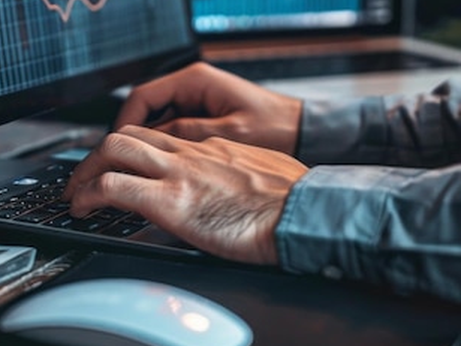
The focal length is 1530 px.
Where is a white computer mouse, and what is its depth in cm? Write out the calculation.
Position in the image: (130, 321)
Edge pixels: (8, 309), (250, 333)
Apparent span = sqrt((250 - 8)^2 + (333 - 309)^2) = 243 px
Physical span ≈ 10.9 cm
Depth = focal length * physical span / apparent span = 1530 * 10.9 / 243 = 68.6 cm
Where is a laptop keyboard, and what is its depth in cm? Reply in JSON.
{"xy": [47, 205], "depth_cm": 84.5}
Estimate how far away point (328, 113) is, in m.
1.030
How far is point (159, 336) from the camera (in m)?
0.671
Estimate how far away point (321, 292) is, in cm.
75.1
